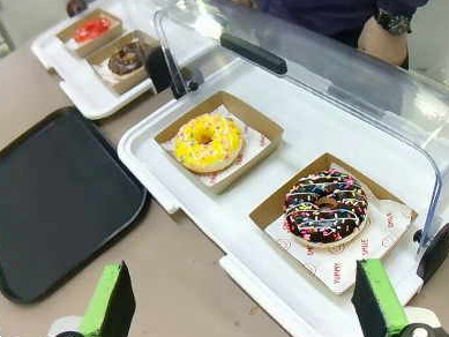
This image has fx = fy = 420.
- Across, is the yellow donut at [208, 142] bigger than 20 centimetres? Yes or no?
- no
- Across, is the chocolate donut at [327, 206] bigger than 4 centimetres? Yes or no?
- yes
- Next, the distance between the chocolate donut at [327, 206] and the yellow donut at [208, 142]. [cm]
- That's roughly 20.1 centimetres.
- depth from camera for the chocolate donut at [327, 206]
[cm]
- Roughly 44.4 centimetres.
